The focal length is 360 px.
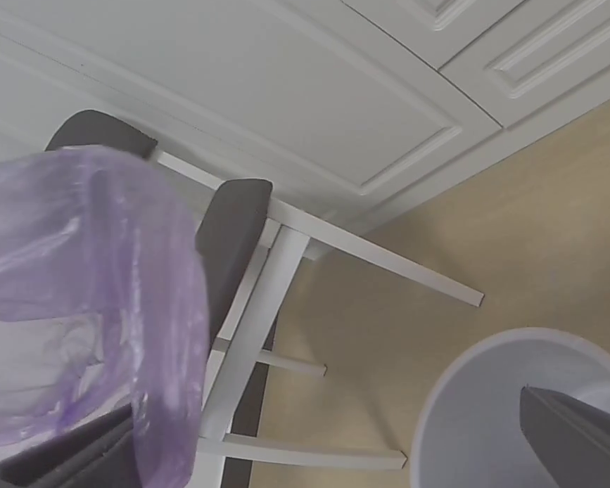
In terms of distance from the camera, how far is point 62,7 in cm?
48.2

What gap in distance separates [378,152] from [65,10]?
0.632m

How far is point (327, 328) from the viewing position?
1020 millimetres

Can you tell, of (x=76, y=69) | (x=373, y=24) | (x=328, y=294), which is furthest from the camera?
(x=328, y=294)

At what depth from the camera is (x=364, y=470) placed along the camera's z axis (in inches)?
26.93

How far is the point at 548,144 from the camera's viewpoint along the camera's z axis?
560 millimetres

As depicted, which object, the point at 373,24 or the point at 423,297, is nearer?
the point at 373,24

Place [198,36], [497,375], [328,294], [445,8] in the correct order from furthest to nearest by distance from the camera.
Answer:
[328,294]
[198,36]
[445,8]
[497,375]

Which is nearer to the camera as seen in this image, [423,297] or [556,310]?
[556,310]

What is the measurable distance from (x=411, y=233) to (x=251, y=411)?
0.819 m

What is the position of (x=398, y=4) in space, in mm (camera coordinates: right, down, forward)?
(119, -316, 412)

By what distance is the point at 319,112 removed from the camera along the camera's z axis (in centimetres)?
62.7

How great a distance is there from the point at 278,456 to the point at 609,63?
777 millimetres

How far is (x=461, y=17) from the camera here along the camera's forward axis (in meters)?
0.406

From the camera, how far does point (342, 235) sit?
47.6 cm

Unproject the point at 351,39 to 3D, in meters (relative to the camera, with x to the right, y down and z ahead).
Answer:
(0.064, -0.297, 0.480)

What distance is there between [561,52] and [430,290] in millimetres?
500

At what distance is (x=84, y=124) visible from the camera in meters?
0.653

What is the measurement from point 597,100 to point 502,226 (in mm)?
281

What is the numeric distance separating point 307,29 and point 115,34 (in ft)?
1.100

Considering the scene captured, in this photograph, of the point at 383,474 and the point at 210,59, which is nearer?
the point at 210,59

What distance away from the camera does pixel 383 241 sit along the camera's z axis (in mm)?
928

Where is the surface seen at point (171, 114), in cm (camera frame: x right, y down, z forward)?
(-27.3, -25.5, 69.1)
